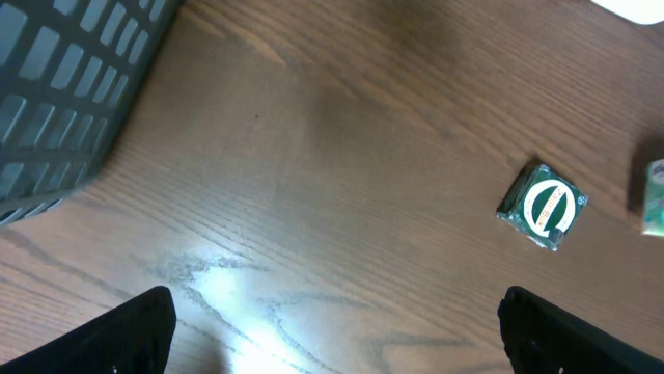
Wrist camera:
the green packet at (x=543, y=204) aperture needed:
6.6 cm
